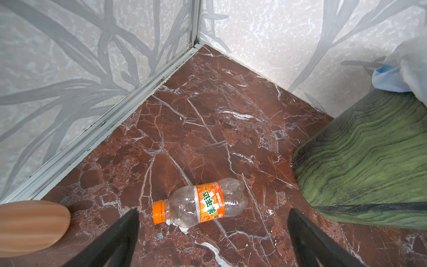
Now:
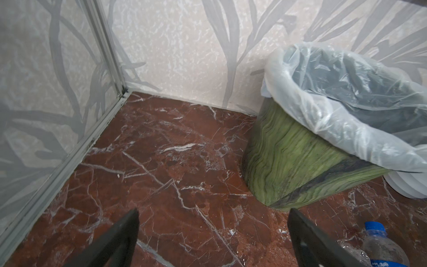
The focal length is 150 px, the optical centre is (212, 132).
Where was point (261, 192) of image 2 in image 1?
[313, 191]
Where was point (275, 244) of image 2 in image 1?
hidden
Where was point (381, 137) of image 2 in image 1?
out of view
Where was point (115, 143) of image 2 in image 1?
[182, 88]
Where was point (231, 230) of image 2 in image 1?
[270, 210]
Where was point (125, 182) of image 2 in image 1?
[185, 126]
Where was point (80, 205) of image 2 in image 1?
[148, 130]
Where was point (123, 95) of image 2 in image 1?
[194, 46]
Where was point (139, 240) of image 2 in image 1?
[188, 180]
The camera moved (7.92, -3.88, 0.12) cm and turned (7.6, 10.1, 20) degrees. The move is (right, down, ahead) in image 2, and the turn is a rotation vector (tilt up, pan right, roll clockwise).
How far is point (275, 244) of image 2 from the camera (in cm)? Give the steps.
Match in image 1: hidden, so can't triangulate
Depth by eye ≈ 31.2 cm
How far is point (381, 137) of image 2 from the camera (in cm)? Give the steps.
Match in image 1: out of view, so can't triangulate
Depth by eye ≈ 14.0 cm
